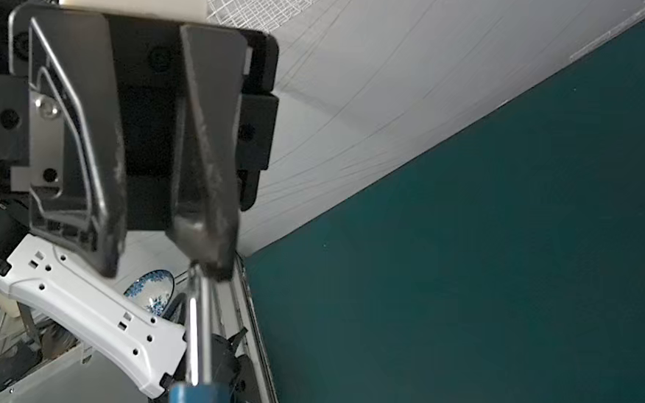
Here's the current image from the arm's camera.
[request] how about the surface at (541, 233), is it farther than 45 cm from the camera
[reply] Yes
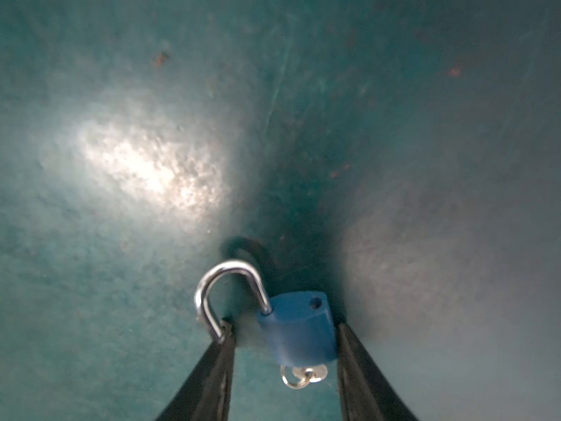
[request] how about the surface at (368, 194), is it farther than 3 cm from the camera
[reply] Yes
